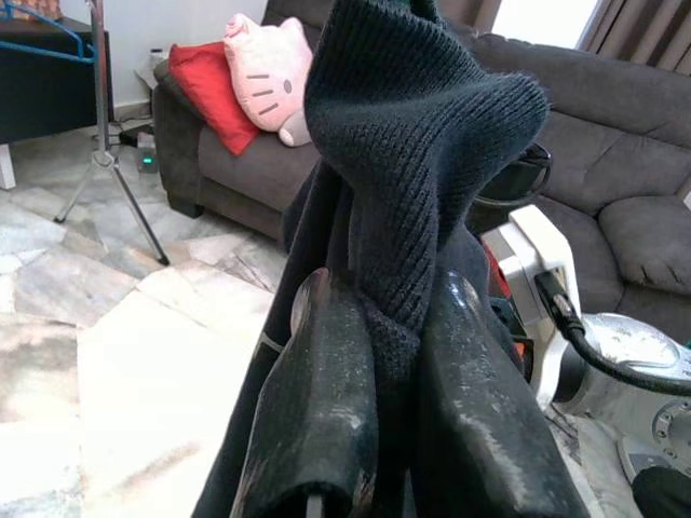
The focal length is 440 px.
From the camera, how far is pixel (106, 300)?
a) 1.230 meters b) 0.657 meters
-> a
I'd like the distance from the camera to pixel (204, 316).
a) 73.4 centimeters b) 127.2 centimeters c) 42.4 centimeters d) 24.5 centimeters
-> b
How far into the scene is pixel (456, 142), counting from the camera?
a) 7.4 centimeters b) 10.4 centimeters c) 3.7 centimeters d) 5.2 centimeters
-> a
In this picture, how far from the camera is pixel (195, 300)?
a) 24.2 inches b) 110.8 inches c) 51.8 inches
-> c
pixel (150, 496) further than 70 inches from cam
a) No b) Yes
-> a
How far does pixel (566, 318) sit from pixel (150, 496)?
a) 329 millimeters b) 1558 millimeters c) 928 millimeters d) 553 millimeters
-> c
